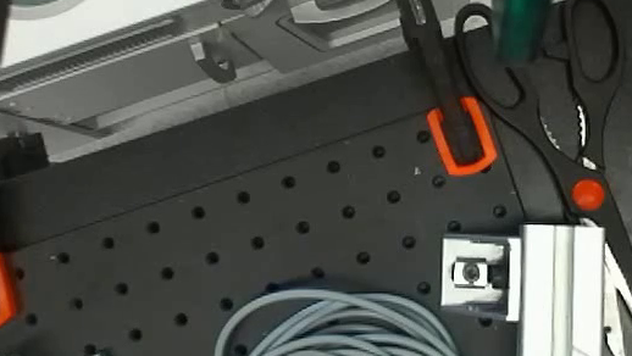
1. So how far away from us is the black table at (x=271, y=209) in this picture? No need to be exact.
~27 inches
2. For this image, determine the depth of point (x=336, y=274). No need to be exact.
~27 inches
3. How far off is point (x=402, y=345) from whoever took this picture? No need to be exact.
~26 inches
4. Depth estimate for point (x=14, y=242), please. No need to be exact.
~28 inches
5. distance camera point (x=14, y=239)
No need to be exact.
~28 inches
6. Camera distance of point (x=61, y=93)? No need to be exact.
~36 inches
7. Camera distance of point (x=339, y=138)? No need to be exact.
~27 inches
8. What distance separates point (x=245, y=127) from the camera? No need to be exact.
~28 inches
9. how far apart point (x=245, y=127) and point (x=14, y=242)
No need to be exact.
~8 inches
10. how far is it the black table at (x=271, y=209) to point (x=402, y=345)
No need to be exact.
~6 inches
